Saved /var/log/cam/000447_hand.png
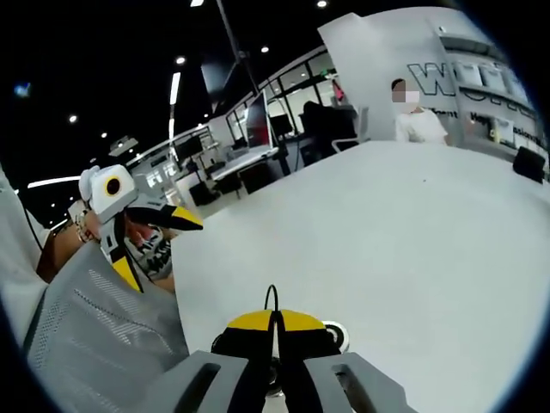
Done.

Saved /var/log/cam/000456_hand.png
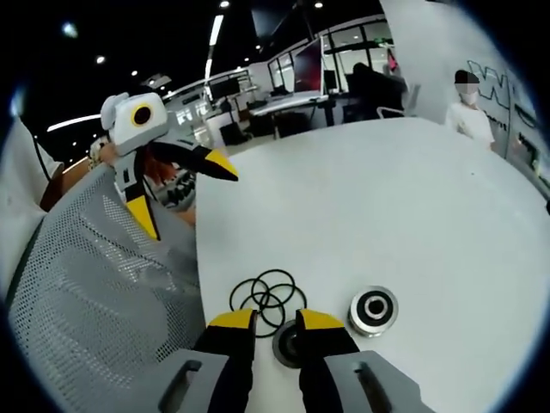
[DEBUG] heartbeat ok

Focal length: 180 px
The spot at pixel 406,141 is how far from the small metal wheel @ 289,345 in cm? 56.5 cm
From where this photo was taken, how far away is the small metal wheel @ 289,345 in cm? 10.9 cm
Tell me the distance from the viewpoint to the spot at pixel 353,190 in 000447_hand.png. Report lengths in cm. 42.4 cm
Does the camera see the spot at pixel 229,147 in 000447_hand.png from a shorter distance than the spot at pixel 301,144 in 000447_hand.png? No
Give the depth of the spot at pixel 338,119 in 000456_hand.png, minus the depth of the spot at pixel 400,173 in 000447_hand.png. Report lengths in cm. 127.0 cm
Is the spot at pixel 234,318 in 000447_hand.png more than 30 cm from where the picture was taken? No
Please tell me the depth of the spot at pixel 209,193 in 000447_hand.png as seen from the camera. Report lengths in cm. 357.8 cm
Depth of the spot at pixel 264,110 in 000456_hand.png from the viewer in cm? 52.3 cm
